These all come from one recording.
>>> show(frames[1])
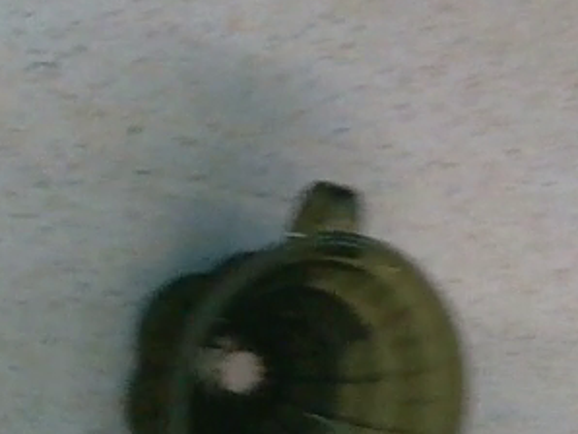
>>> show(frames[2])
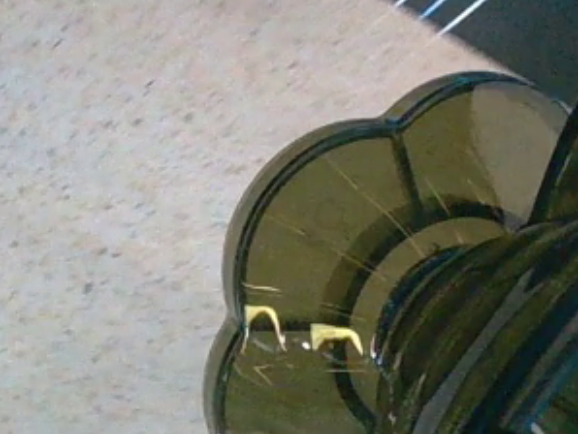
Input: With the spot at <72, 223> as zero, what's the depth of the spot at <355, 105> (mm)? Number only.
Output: 84
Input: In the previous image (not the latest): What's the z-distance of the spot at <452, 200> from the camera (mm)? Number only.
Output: 365
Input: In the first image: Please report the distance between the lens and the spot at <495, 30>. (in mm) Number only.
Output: 386
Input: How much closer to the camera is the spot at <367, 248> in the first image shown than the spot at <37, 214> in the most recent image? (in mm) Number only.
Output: 124
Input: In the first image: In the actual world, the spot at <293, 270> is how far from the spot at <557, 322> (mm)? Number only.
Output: 199
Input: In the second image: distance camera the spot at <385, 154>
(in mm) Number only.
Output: 132
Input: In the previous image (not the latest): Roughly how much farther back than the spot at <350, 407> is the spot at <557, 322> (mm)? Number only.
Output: 107
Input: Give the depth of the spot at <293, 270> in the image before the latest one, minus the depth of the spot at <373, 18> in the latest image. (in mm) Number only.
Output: -232
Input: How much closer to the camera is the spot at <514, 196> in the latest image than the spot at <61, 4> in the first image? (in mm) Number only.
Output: 161
